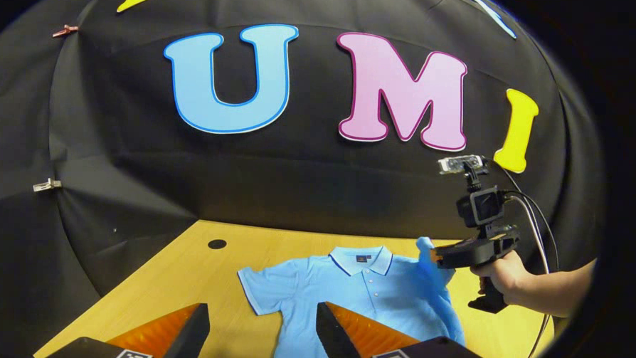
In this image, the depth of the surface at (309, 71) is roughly 454 mm.
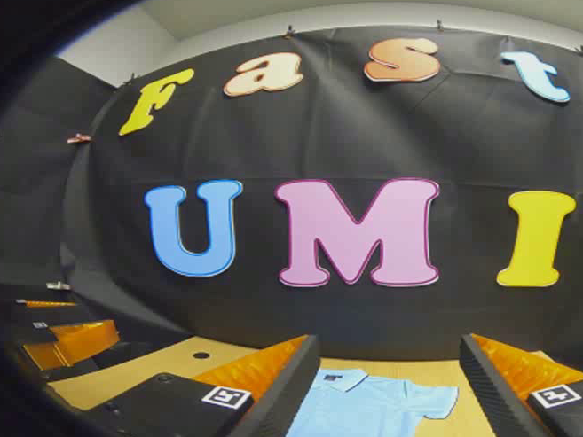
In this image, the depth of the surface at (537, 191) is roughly 415 mm.
